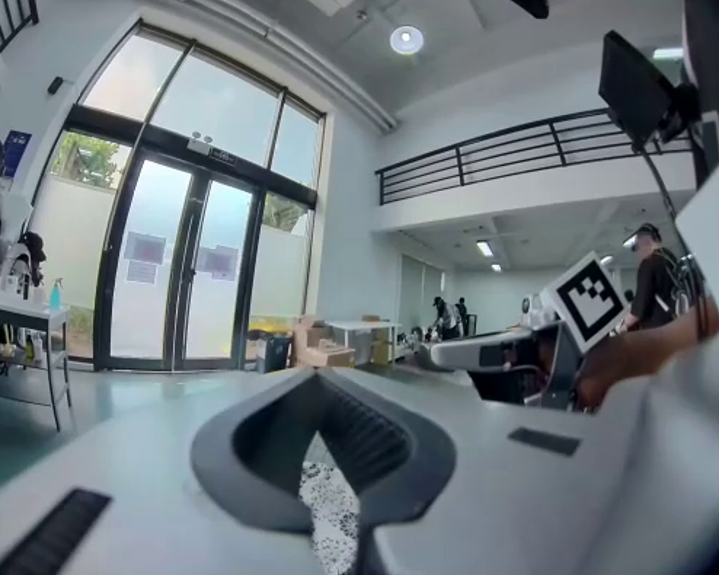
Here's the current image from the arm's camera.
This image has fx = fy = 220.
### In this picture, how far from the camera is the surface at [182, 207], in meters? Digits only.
1.800

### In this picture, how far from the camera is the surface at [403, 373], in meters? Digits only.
3.456

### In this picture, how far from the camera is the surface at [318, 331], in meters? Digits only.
2.658

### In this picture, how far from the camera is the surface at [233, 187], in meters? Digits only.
2.239

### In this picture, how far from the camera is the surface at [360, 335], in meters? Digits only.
3.445

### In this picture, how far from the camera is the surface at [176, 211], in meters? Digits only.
1.758

